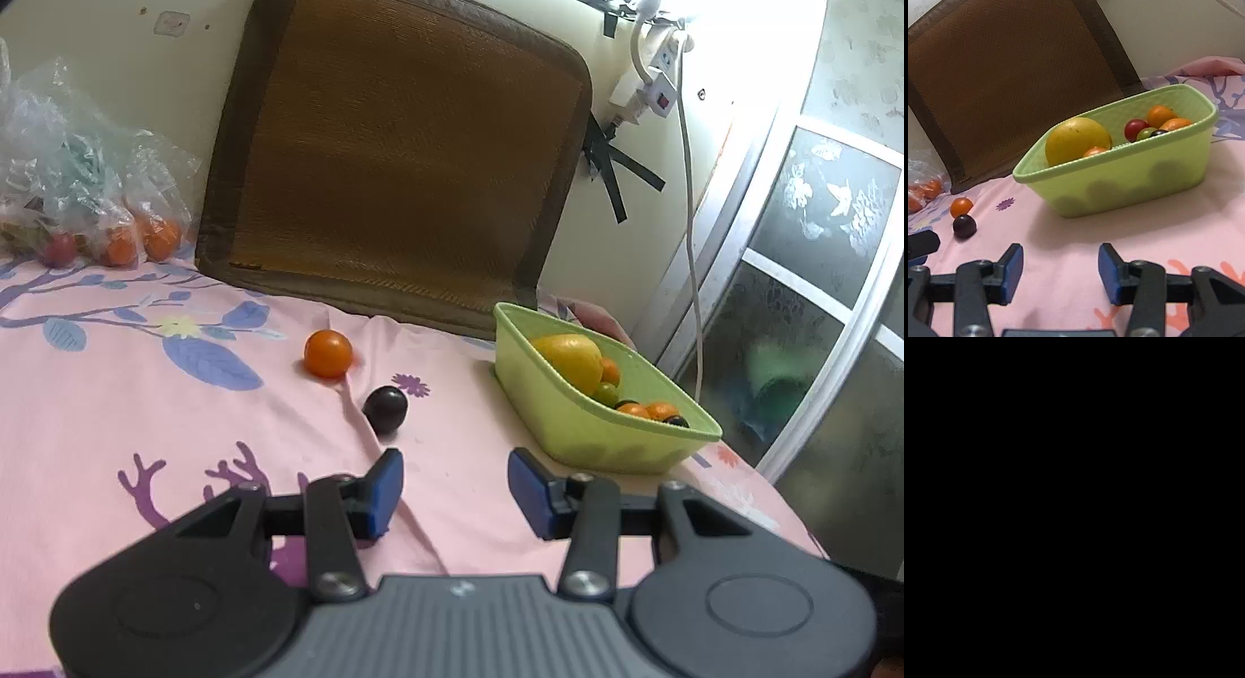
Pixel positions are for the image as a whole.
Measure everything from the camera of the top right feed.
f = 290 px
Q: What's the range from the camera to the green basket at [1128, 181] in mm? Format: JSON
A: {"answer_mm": 210}
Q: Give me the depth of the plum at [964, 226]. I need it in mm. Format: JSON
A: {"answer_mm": 284}
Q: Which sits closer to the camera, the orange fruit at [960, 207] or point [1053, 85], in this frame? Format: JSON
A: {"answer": "orange fruit at [960, 207]"}
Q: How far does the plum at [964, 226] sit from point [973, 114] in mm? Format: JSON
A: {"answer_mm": 267}
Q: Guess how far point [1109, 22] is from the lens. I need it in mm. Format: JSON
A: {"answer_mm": 430}
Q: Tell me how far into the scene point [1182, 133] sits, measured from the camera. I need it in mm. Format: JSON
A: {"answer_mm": 182}
